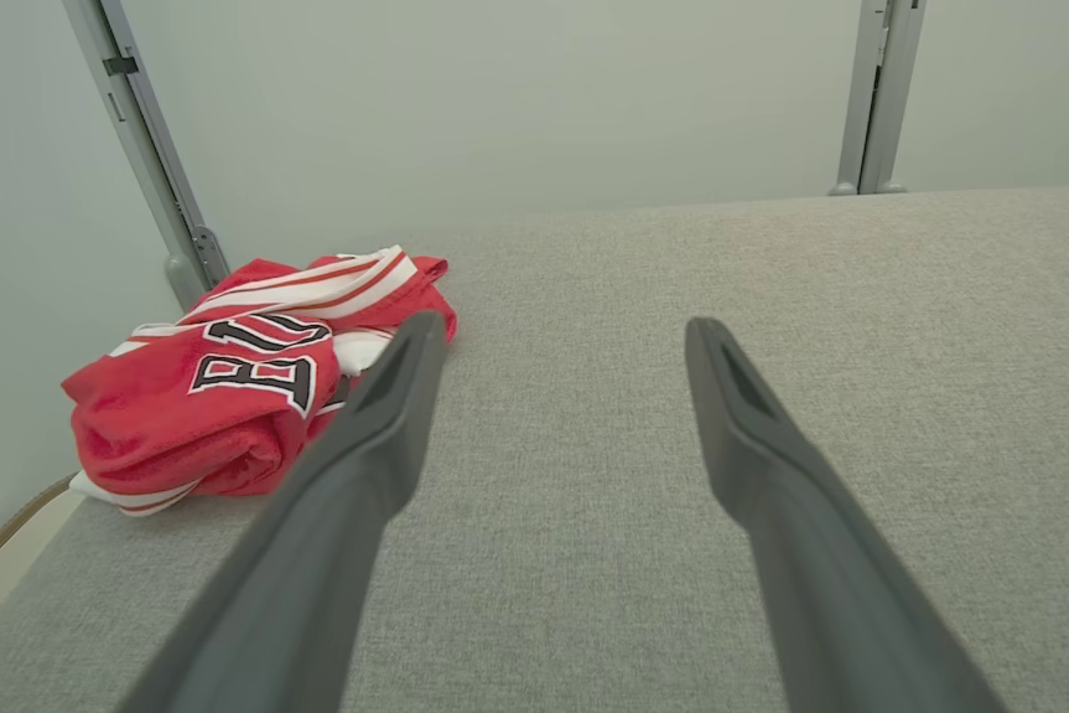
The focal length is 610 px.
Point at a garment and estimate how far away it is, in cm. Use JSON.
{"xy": [207, 401], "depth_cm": 25.0}
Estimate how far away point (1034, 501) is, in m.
0.229
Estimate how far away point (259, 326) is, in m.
0.288
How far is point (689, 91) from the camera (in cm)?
81.2
